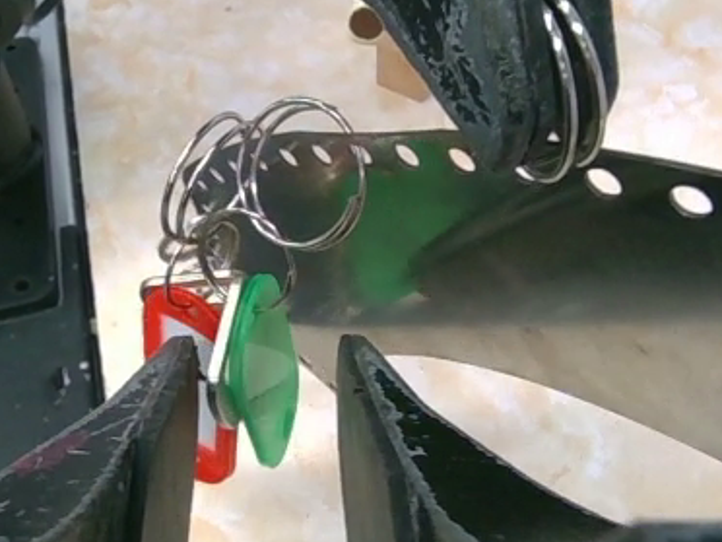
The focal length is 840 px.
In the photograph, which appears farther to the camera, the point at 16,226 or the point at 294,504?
the point at 16,226

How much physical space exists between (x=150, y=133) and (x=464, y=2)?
391mm

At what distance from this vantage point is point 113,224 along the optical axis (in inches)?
16.09

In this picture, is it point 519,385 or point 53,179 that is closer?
point 519,385

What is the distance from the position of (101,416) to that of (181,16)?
1.467 ft

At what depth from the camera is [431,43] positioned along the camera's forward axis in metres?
0.086

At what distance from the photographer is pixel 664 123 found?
443mm

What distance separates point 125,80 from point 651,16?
30.8 cm

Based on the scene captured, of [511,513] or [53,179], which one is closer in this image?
[511,513]

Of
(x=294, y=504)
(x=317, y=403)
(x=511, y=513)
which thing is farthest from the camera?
(x=317, y=403)

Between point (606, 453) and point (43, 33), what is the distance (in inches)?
15.68

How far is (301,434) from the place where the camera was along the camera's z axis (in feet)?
1.123

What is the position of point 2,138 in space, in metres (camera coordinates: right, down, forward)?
(-0.175, -0.064, 0.395)

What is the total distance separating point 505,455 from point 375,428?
0.247 m

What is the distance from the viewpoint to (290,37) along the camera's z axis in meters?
0.492

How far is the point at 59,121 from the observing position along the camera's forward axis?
1.479ft

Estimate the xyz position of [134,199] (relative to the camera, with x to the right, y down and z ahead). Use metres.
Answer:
(-0.116, -0.037, 0.419)

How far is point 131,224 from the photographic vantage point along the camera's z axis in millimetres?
408

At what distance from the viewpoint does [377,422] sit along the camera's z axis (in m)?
0.104

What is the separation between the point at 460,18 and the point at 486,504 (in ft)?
0.151

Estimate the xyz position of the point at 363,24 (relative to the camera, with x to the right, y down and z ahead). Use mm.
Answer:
(1, -140, 474)

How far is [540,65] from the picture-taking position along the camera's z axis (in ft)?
0.264

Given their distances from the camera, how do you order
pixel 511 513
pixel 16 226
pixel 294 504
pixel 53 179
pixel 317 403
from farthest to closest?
pixel 53 179 → pixel 16 226 → pixel 317 403 → pixel 294 504 → pixel 511 513
